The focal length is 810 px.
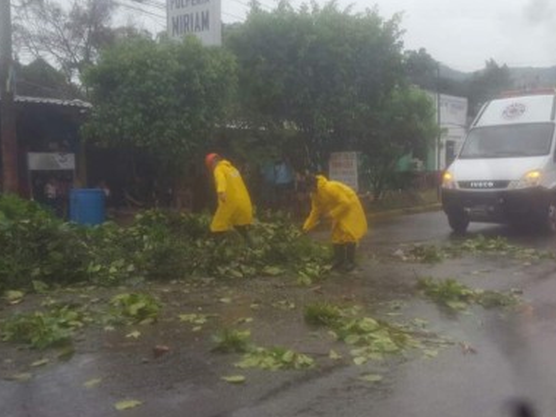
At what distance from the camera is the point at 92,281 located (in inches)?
393

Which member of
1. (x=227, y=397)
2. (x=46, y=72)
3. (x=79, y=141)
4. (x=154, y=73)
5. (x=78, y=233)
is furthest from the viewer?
(x=46, y=72)

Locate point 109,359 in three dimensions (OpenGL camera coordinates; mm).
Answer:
(-1396, -1247, -6800)

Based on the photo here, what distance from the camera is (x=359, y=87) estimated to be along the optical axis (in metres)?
19.3

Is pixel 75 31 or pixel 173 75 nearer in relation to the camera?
pixel 173 75

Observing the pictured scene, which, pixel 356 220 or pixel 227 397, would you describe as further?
pixel 356 220

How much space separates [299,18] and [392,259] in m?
7.93

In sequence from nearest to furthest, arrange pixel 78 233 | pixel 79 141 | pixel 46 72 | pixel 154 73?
1. pixel 78 233
2. pixel 154 73
3. pixel 79 141
4. pixel 46 72

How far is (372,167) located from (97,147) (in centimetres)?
746

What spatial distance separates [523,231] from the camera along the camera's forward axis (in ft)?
52.4

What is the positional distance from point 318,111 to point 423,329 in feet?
38.7

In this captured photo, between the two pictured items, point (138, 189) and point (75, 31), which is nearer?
point (138, 189)

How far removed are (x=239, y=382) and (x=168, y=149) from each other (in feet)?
35.9

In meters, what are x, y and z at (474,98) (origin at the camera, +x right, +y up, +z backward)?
(12.73, 7.10, -52.24)

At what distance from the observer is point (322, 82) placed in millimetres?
18819

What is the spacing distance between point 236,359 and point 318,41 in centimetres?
1279

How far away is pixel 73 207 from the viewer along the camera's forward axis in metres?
16.2

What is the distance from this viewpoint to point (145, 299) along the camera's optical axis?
8557 mm

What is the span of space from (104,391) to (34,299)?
3645 mm

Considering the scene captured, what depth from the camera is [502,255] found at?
12793 millimetres

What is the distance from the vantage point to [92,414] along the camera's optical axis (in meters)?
5.43

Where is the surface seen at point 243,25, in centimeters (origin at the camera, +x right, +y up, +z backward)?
(-78, 418, -1871)

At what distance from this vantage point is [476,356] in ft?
21.9
